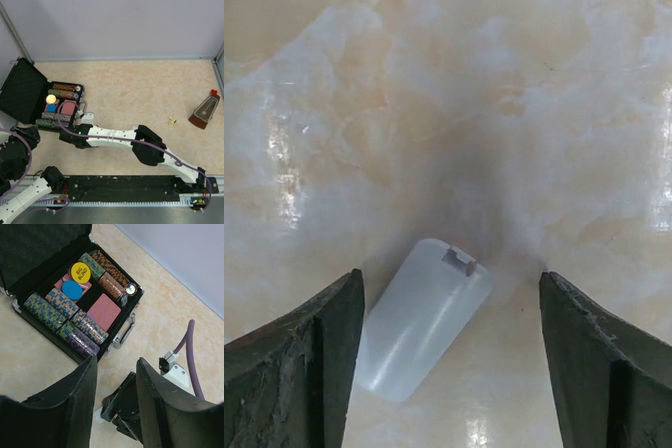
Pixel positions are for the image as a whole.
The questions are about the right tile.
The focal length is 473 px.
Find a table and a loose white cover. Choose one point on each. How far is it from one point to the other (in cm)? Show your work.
Table: pixel (656, 83), depth ≈ 13.4 cm
Loose white cover: pixel (421, 328), depth ≈ 15.1 cm
Difference in the image plane ≈ 10.1 cm
Depth difference = 15.1 - 13.4 = 1.7 cm
Straight-line distance = √(difference in the image plane² + depth difference²) = √(10.1² + 1.7²) = 10.2 cm
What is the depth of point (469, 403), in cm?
16.4
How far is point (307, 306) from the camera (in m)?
0.11
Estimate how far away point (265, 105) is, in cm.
13.9
